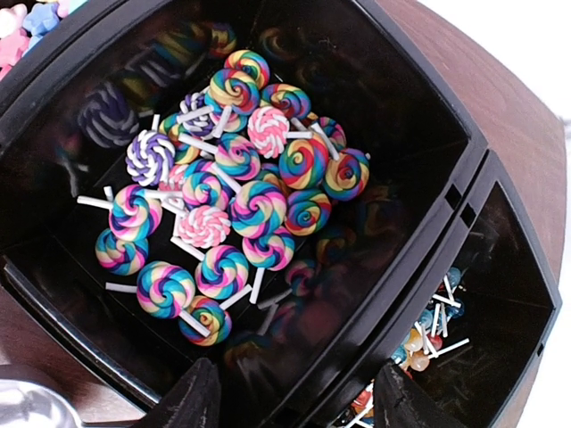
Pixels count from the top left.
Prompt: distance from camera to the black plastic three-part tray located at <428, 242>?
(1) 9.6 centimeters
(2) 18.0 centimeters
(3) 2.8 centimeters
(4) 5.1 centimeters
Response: 1

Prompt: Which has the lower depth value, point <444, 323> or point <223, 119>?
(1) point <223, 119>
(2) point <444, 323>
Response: 1

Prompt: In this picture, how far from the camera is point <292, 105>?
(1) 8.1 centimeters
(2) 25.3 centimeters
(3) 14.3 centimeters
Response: 3

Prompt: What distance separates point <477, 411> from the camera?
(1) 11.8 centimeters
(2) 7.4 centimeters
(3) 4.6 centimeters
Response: 1

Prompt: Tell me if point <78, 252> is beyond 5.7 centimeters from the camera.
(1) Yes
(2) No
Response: 1

